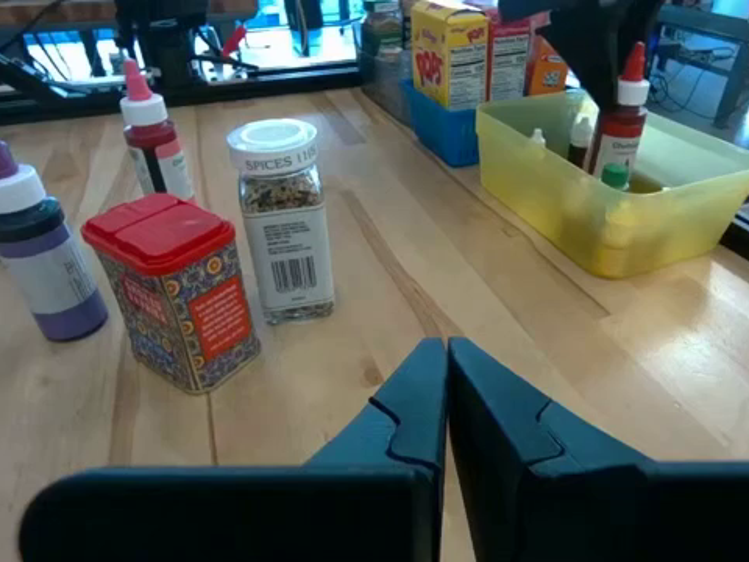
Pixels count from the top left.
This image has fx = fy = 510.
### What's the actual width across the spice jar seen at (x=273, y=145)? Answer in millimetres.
41

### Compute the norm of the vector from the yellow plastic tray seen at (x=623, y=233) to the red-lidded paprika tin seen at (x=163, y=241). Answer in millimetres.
257

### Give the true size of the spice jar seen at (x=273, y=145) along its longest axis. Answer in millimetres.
111

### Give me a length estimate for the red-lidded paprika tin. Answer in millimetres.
98

